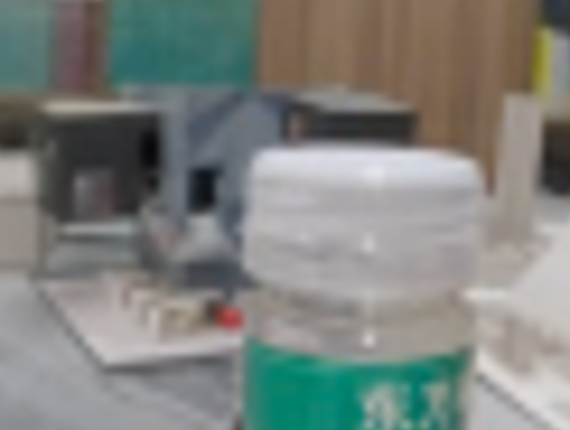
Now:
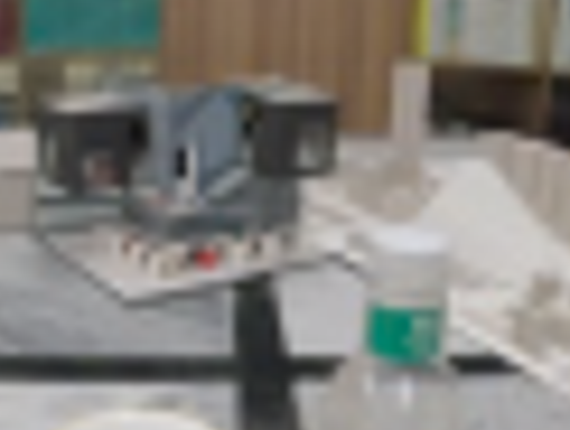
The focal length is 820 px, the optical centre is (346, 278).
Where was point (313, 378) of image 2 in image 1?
out of view
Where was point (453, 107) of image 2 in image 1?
out of view
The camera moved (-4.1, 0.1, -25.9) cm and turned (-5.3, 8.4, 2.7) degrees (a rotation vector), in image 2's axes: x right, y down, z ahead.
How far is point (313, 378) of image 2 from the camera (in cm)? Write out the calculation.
Match in image 1: out of view, so can't triangulate
Depth by eye: about 71.4 cm
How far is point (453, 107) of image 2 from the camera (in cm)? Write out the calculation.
Match in image 1: out of view, so can't triangulate
Depth by eye: about 281.1 cm
